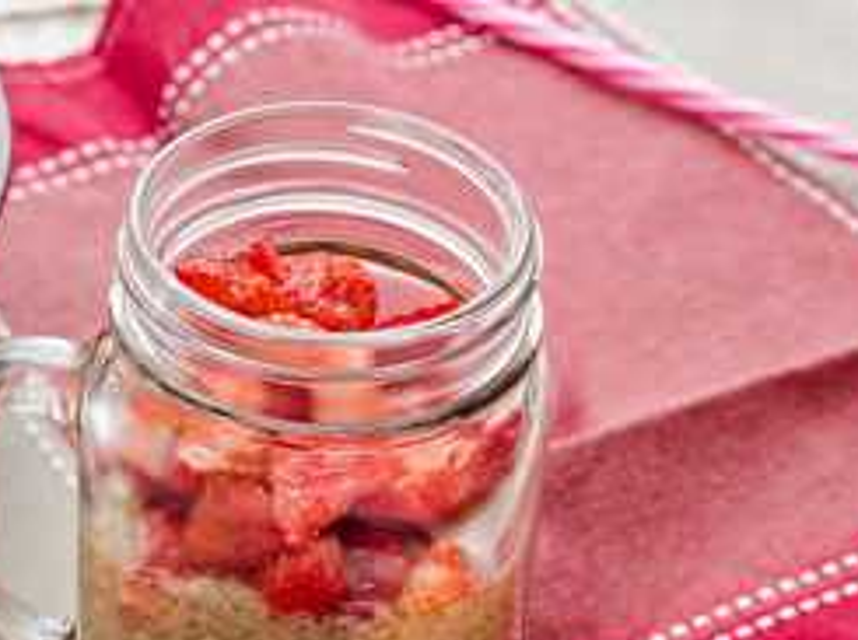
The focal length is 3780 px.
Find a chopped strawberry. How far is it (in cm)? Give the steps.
Location: (446, 473)
Endpoints: (369, 515), (520, 424)
Size in pixels = sqrt((520 - 369)^2 + (515 - 424)^2) = 176 px
True size: about 2.9 cm
Depth = focal length * true size / size in pixels = 3780 * 2.9 / 176 = 62.3 cm
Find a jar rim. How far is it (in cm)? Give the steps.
Location: (404, 134)
Endpoints: (127, 218), (537, 229)
Size in pixels = sqrt((537 - 127)^2 + (229 - 218)^2) = 410 px
True size: about 6.8 cm
Depth = focal length * true size / size in pixels = 3780 * 6.8 / 410 = 62.7 cm
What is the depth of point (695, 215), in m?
0.824
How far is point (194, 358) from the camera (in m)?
0.610
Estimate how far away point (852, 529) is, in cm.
74.9
